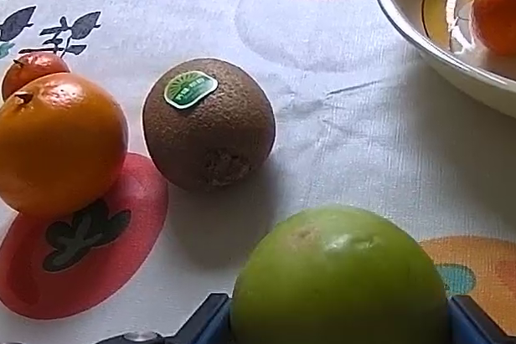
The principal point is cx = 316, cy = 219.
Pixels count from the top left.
**Can you work out the 3D position of the kiwi relative to the camera? Please use x right, y down, z forward and give the numbers in centimetres.**
(-4.4, -0.7, 21.6)

**What is the 3D position of the green apple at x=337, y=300 relative to the camera, given as x, y, z in centimetres with axes x right, y down, z forward?**
(0.1, 2.7, 11.9)

